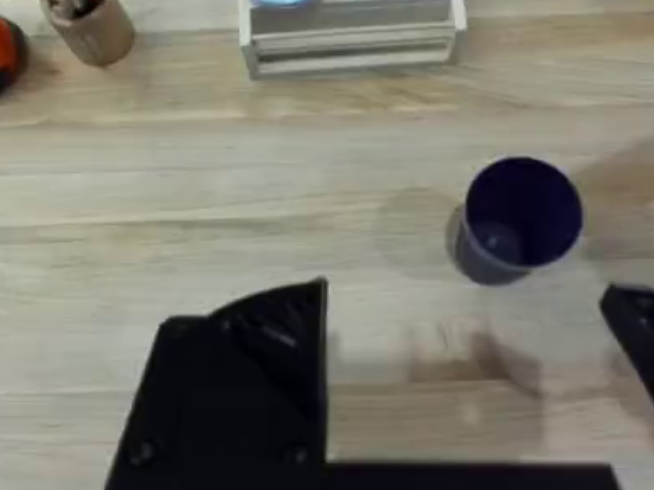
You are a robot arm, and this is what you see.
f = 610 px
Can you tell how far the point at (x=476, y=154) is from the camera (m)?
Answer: That's 0.521 meters.
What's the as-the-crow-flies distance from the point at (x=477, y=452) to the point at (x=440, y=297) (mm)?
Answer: ~119 millimeters
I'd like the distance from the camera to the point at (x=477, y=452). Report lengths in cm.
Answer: Roughly 45.5 centimeters from the viewpoint.
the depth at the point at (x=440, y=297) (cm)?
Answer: Around 48.9 centimeters.
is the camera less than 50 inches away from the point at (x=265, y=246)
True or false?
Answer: True.
